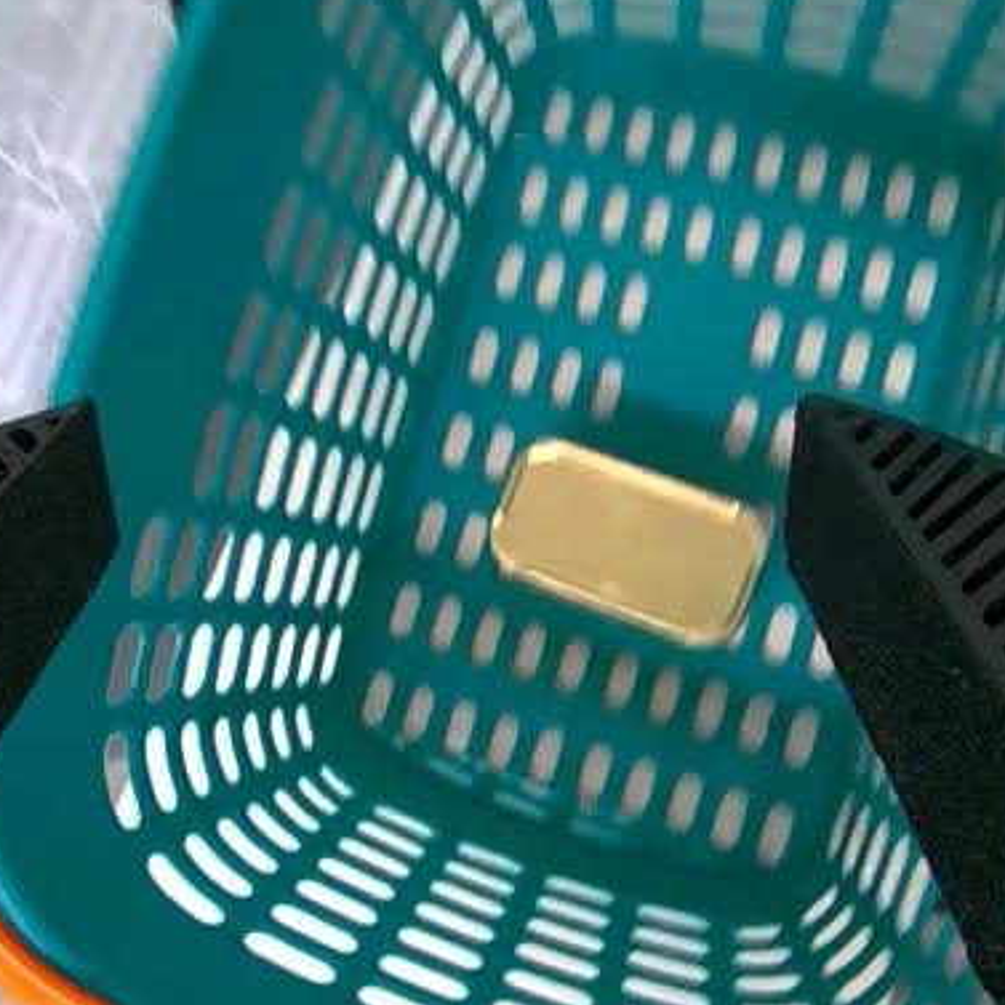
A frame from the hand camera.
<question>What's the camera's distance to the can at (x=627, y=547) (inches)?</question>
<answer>14.2 in</answer>
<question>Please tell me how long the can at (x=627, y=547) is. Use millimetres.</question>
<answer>91 mm</answer>
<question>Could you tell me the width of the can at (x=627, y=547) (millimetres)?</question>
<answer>52 mm</answer>
